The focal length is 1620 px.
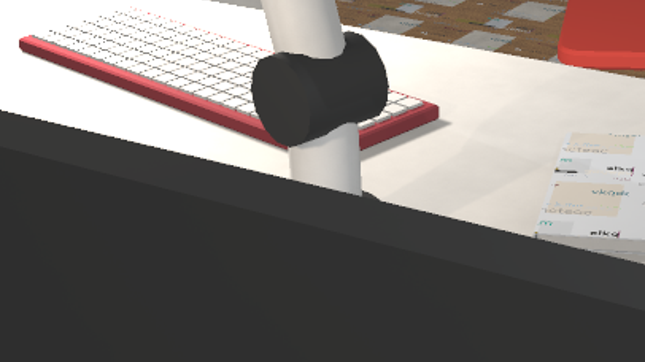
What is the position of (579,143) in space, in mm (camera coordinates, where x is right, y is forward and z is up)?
(203, 1272, 30)

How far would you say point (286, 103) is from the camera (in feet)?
3.518

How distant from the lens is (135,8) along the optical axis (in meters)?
1.650

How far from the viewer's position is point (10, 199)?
1.496 ft

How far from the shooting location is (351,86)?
1074mm

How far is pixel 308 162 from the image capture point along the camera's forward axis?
109.5 cm

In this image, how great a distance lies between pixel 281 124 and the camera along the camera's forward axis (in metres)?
1.084

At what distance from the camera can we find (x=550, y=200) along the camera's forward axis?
117.7 centimetres

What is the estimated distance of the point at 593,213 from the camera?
3.782 ft

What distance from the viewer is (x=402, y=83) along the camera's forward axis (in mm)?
1453
